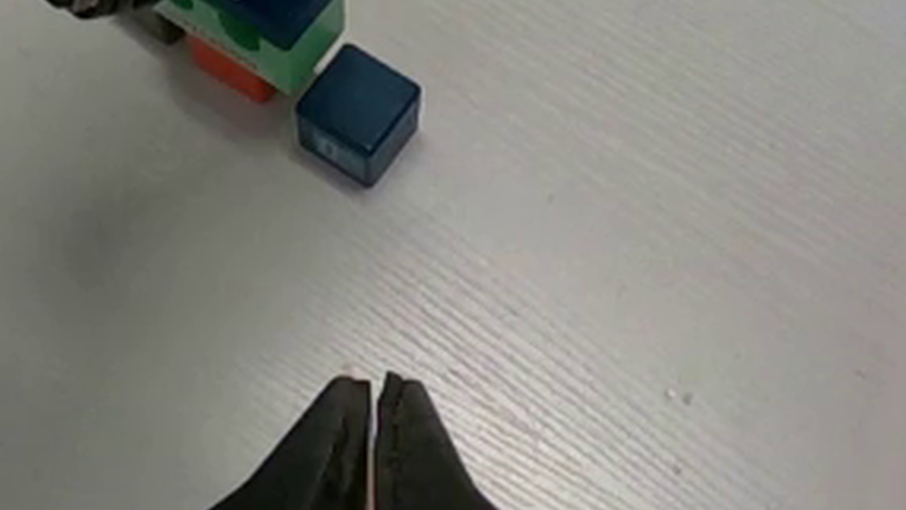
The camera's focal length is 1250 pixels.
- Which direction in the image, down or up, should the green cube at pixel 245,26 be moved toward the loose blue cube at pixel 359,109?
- down
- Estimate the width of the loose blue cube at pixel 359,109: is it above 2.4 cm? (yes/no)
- yes
